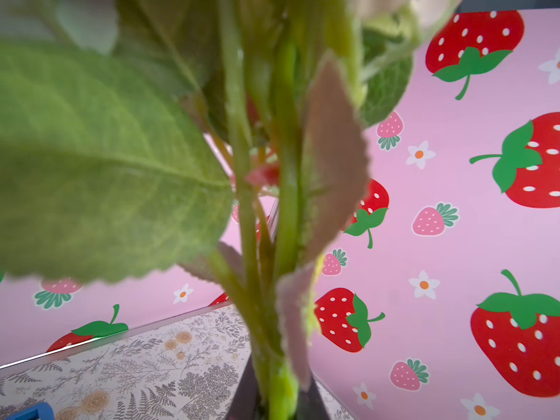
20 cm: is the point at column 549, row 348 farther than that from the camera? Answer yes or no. Yes
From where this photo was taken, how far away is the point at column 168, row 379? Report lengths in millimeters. Somewhere near 490 mm.
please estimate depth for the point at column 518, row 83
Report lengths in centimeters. About 49.5 cm from the camera.
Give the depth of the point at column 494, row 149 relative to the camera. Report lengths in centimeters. I'd say 50.8 cm.
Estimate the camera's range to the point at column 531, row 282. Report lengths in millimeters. I'd say 460 mm.
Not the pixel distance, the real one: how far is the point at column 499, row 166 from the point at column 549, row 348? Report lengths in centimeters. Estimated: 34.1 cm.
